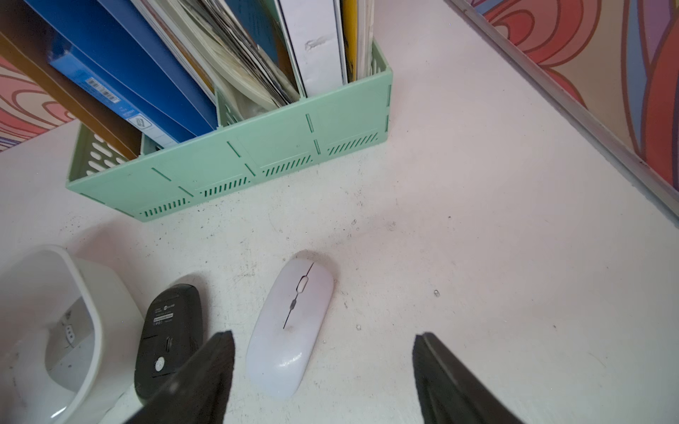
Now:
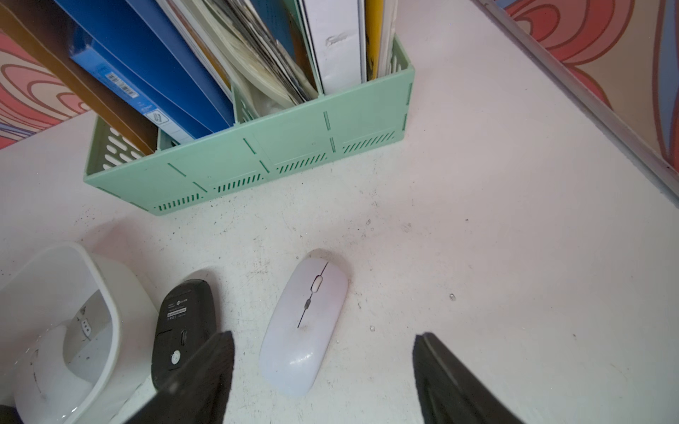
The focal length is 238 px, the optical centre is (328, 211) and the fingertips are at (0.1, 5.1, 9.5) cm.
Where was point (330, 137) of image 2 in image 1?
[314, 139]
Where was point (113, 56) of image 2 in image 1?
[93, 62]
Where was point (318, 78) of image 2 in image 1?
[300, 81]
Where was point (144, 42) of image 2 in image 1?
[125, 48]
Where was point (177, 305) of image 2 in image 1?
[164, 310]
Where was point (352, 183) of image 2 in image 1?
[338, 184]
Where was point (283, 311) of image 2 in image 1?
[268, 313]
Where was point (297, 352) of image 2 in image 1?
[283, 353]
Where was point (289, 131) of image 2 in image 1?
[272, 134]
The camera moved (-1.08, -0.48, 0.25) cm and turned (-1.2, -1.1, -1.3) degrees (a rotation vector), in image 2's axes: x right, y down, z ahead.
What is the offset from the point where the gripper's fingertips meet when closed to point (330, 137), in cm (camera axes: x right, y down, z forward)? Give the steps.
Same point in image 1: (314, 139)
Lens distortion: small
With the camera's turn undone = (314, 139) rotated by (1.2, 1.1, 1.3) degrees = (320, 133)
Parallax in x = 320 - 330 = -10 px
Pixels from centre = 320 - 328 = -8 px
Depth = (focal length × move right - pixels from centre × move ahead) / parallax = (238 × (-1.08) - (-8) × 0.25) / (-10) = (-257.04 - (-2)) / (-10) = -255.04 / (-10) = 25.5 cm
Right of the camera ≈ 0.3 cm
Down from the camera ≈ -7.5 cm
Offset = (right, down, depth) - fingertips = (0.3, -7.5, 25.5) - (0.1, 5.1, 9.5) = (0.2, -12.6, 16.0) cm
If I closed now, would that point be between the fingertips? no
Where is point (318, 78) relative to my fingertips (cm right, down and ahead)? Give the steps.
Same point in image 1: (300, 81)
Lens distortion: small
With the camera's turn undone = (300, 81) rotated by (1.2, 1.1, 1.3) degrees = (307, 74)
Parallax in x = 307 - 318 = -11 px
Pixels from centre = 307 - 328 = -21 px
Depth = (focal length × move right - pixels from centre × move ahead) / parallax = (238 × (-1.08) - (-21) × 0.25) / (-11) = (-257.04 - (-5.25)) / (-11) = -251.79 / (-11) = 22.9 cm
Right of the camera ≈ -0.9 cm
Down from the camera ≈ -12.0 cm
Offset = (right, down, depth) - fingertips = (-0.9, -12.0, 22.9) - (0.1, 5.1, 9.5) = (-1.0, -17.1, 13.4) cm
If I closed now, would that point be between the fingertips? no
